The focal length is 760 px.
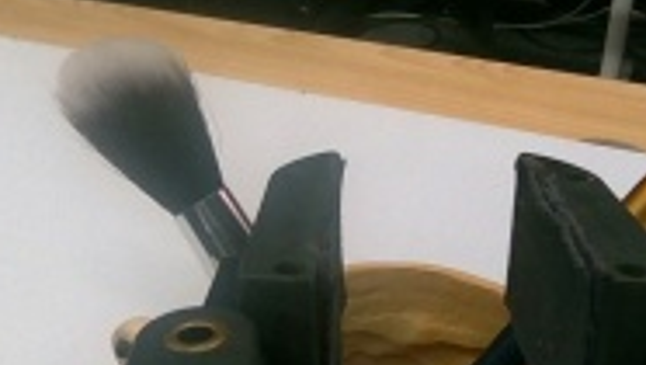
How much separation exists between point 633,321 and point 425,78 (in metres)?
0.360

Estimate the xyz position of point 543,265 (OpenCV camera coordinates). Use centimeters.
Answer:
(2.5, 0.9, 8.4)

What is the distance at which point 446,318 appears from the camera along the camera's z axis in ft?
0.530

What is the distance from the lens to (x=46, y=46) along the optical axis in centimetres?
45.0

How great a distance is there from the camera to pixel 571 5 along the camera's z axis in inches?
69.97

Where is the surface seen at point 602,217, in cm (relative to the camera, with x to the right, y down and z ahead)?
(3.1, 0.4, 8.1)

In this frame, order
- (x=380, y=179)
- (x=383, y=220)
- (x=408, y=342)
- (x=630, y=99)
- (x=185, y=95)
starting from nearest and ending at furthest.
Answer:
(x=185, y=95), (x=408, y=342), (x=383, y=220), (x=380, y=179), (x=630, y=99)

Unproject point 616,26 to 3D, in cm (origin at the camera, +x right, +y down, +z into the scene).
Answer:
(60.1, -32.0, 151.2)

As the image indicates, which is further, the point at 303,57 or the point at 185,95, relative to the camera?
the point at 303,57

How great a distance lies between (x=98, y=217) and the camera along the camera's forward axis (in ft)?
1.033

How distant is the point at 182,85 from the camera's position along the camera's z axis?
13.7cm

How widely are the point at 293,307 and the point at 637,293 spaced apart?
32 millimetres

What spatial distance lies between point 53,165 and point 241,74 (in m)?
0.132

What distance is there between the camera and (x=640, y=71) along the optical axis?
1.766 m

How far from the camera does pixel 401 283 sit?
0.160 meters

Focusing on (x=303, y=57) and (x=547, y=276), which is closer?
(x=547, y=276)

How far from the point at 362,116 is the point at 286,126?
3.7 cm

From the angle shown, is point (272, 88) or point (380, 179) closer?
point (380, 179)

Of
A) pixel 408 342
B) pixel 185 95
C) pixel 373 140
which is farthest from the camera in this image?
pixel 373 140

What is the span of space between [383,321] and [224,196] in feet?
0.161

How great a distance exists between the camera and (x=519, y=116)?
377 mm

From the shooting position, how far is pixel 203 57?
46.7 centimetres

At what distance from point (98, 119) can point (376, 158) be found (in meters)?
0.208
